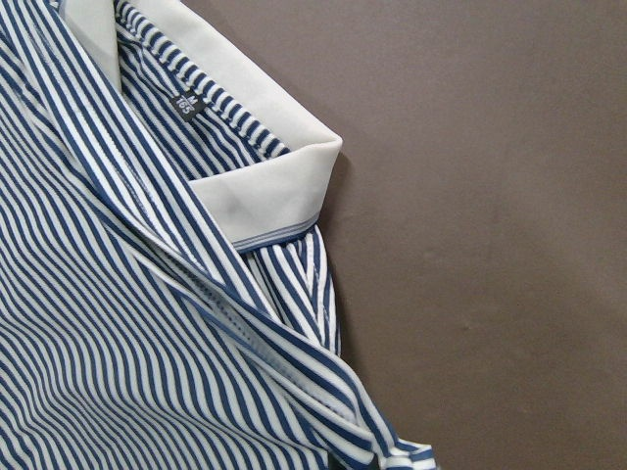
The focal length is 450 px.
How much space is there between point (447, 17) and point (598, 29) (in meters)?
0.06

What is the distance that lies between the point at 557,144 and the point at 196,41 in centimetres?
18.2

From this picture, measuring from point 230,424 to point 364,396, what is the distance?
7.0 centimetres

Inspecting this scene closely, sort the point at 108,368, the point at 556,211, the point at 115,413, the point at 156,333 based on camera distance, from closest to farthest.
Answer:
1. the point at 556,211
2. the point at 156,333
3. the point at 108,368
4. the point at 115,413

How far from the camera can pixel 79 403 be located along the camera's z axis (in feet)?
0.94

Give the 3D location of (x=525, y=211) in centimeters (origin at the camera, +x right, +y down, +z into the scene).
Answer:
(9.2, -1.0, 19.7)

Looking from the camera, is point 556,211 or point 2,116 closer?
point 556,211

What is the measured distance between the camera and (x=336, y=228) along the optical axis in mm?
218

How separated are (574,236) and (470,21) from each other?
4.22 inches

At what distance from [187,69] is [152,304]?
12.1 cm

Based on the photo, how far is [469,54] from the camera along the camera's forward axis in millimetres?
206

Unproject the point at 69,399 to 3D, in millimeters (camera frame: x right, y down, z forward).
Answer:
(-157, 106, 288)

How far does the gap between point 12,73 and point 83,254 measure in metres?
0.12

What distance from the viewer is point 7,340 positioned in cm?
28.8

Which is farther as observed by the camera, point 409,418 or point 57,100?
point 57,100

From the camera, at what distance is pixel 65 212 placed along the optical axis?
243 millimetres

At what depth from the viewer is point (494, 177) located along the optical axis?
20.1 centimetres

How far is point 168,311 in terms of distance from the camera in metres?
0.22

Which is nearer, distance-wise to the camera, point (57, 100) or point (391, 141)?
point (391, 141)

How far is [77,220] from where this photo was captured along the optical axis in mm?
238

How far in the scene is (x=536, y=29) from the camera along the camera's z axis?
0.20 m

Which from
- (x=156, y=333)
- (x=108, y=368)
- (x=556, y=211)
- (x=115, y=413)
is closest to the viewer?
(x=556, y=211)

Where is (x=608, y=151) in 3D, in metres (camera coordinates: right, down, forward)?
(0.124, -0.035, 0.190)
